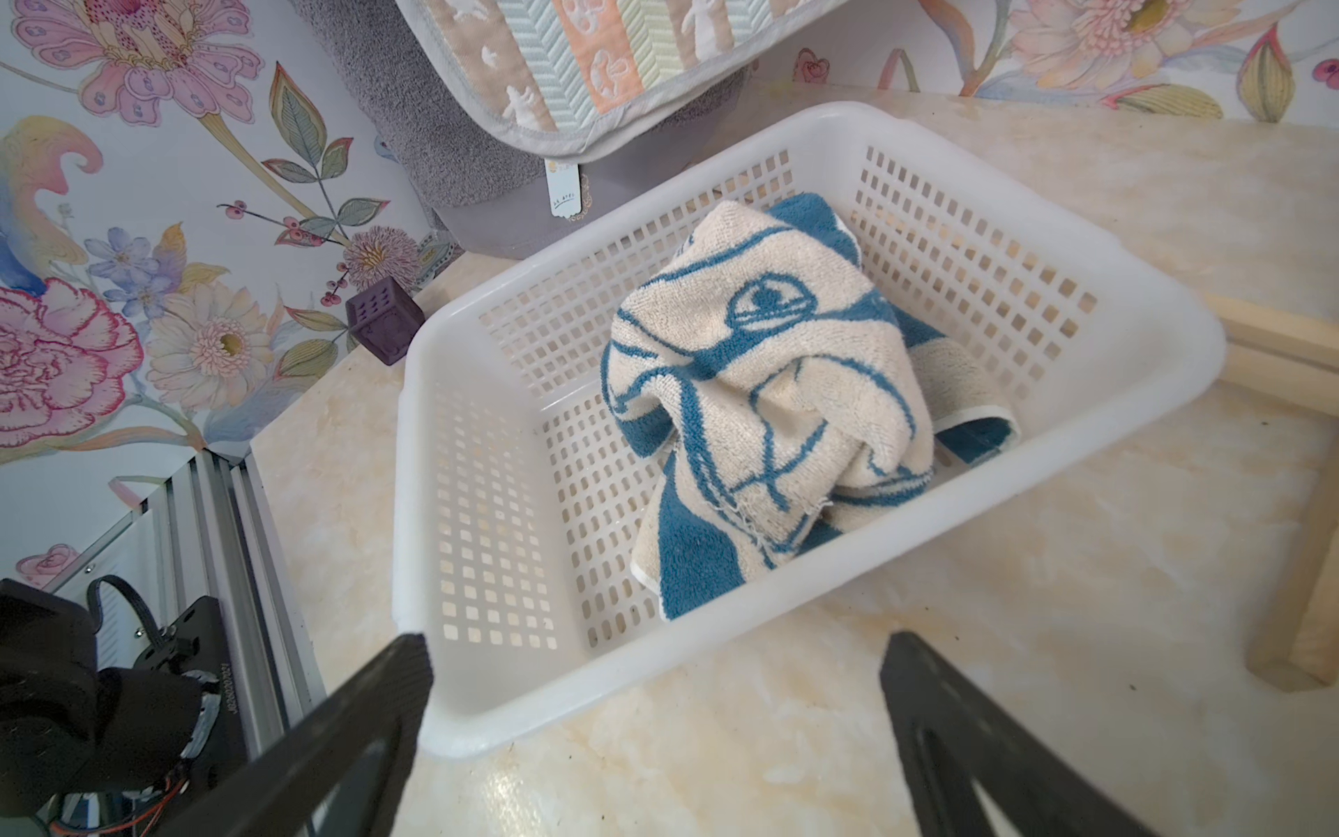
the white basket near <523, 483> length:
14 inches
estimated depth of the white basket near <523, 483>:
13 inches
